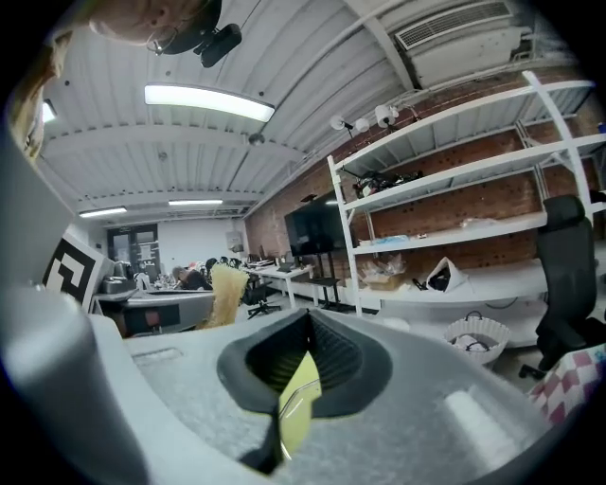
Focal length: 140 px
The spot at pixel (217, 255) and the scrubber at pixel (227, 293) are 510.3 cm apart.
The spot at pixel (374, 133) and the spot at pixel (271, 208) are 282.6 cm apart.
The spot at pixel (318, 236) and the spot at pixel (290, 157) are 157.1 cm apart.
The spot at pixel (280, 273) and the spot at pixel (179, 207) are 349.1 cm apart.
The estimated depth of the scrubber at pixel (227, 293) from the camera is 14.6 cm.
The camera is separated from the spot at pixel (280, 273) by 241.7 cm.
